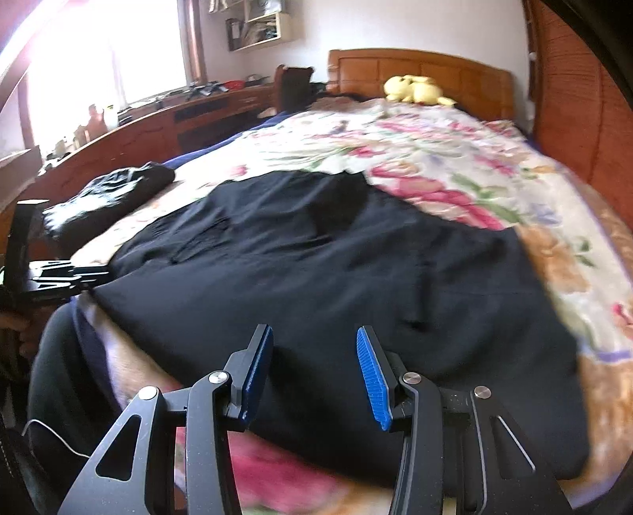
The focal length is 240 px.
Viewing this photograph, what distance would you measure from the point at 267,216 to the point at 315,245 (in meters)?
0.068

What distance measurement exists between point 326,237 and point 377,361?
5.94 inches

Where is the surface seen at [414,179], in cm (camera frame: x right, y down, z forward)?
(17.8, -15.9, 39.7)

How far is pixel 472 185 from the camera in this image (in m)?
0.385

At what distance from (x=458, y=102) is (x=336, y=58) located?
0.968m

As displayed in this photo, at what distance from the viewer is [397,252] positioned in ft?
0.663

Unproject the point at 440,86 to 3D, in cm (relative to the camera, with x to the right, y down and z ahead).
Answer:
(86.5, -125.7, 119.2)

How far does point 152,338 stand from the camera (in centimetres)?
13.5

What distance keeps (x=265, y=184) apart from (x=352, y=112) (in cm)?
121.0

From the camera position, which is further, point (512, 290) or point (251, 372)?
point (512, 290)

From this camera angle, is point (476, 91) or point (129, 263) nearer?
point (129, 263)

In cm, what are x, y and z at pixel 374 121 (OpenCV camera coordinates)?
(26.9, -66.4, 95.1)

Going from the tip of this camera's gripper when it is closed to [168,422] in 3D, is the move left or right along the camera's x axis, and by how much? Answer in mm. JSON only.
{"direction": "left", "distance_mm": 49}

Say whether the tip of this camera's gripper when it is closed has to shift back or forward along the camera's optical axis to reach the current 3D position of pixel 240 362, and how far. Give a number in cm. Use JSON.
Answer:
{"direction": "back", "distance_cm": 4.4}

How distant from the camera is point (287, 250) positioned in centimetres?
21.0

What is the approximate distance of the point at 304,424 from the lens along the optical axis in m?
0.110

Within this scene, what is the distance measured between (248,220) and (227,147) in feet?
2.139

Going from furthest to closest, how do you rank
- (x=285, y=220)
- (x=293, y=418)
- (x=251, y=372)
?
(x=285, y=220), (x=293, y=418), (x=251, y=372)

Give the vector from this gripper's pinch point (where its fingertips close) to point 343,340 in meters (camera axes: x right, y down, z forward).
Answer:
(0.015, 0.005, 0.009)

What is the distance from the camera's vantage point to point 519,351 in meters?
0.122

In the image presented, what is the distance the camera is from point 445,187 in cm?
37.1

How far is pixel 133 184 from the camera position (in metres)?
0.433

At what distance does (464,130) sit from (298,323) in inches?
48.44

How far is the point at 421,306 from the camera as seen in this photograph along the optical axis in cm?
15.7

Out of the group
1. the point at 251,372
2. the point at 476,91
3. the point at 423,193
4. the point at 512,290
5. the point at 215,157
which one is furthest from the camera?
the point at 476,91

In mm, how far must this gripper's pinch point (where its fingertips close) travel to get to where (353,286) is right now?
55

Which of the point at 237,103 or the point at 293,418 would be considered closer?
the point at 293,418
